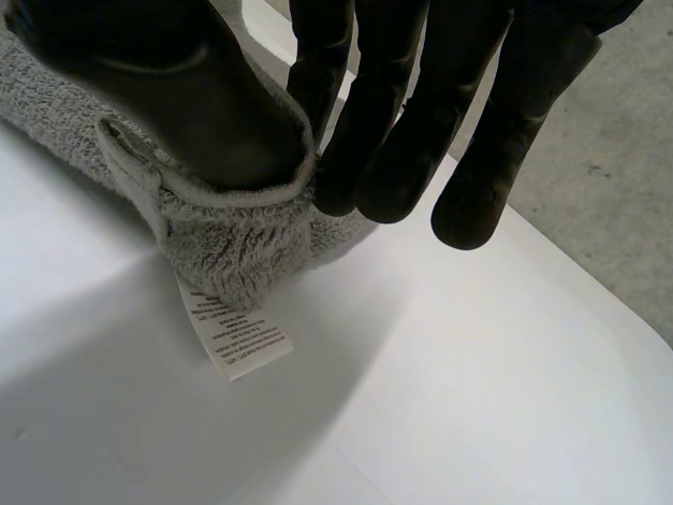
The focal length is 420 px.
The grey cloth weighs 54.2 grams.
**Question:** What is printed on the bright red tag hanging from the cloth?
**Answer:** The tag is white rather than red, and it has several lines of small dark print.

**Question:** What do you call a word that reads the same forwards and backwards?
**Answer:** A palindrome

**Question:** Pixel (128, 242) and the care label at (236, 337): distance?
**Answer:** 5.7cm.

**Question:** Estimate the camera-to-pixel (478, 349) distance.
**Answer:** 25.5cm.

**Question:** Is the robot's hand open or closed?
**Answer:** The hand looks partly open, with its fingers extended rather than curled into a fist.

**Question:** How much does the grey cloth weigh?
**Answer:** The grey cloth weighs 54.2 grams.

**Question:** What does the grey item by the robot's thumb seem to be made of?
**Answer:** Fluffy terry fabric

